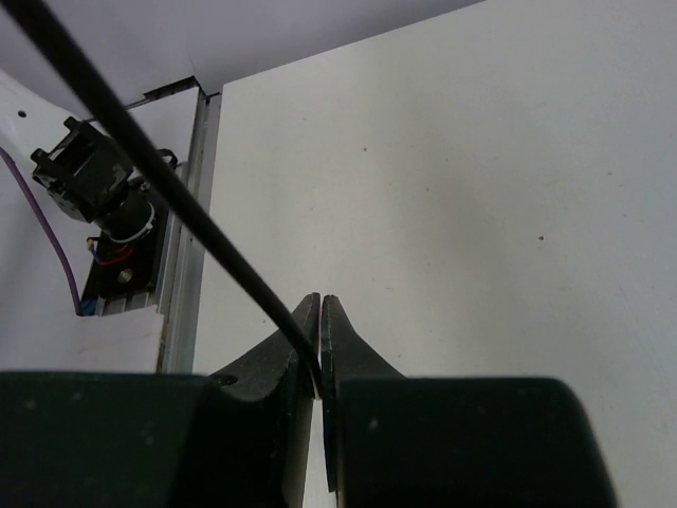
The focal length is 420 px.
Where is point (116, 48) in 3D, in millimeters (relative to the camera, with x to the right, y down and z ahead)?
(-355, -339, 655)

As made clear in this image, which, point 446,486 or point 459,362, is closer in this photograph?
point 446,486

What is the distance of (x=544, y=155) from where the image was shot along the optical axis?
0.43 metres

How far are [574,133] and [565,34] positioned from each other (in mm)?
185

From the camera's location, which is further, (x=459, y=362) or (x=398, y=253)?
(x=398, y=253)

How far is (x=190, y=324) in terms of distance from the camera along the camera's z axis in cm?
43.8

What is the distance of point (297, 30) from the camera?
66.0cm

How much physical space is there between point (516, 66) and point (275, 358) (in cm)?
56.1

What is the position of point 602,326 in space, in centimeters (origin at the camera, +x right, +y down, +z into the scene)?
(20.9, 5.2, 32.5)

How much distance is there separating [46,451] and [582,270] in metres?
0.40

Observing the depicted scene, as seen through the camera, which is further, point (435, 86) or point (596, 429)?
point (435, 86)

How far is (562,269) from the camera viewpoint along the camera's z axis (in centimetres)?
35.9

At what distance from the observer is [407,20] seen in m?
0.66

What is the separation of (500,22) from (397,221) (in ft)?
1.21

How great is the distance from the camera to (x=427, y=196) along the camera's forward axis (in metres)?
0.44

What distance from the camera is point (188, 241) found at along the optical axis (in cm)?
51.7

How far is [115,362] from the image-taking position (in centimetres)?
43.1
